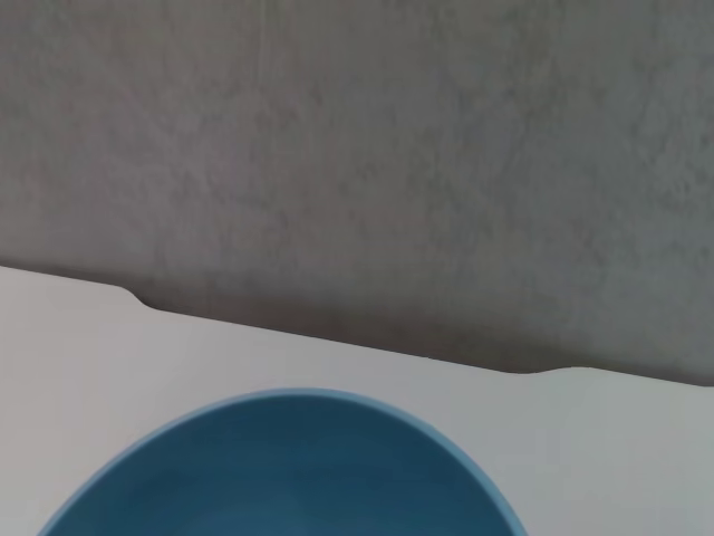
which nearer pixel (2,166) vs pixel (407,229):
pixel (407,229)
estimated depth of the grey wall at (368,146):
19.2 in
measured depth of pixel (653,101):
16.4 in
